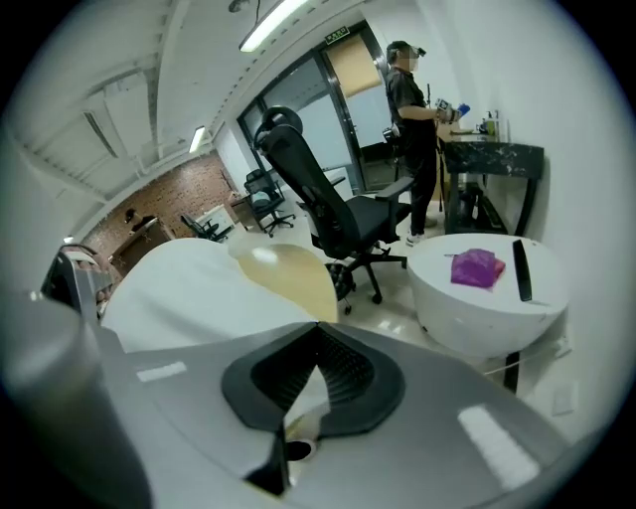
How far is point (230, 183) from where the picture was taken?
(1) 4091 millimetres
(2) 7949 millimetres
(1) 4091 millimetres
Tell me the distance between the camera and point (361, 147).
(1) 2106 millimetres
(2) 3818 millimetres
(1) 2106 millimetres
Give me the range from the camera to point (419, 252).
(1) 584 millimetres
(2) 167 millimetres
(3) 385 millimetres
(4) 254 millimetres
(1) 584 millimetres
the depth at point (416, 269)?
(1) 1129 millimetres
(2) 524 millimetres
(3) 243 millimetres
(2) 524 millimetres
Depth of point (245, 215) from the viewer?
(1) 1033 millimetres
(2) 618 millimetres
(3) 2888 millimetres
(4) 1727 millimetres
(3) 2888 millimetres
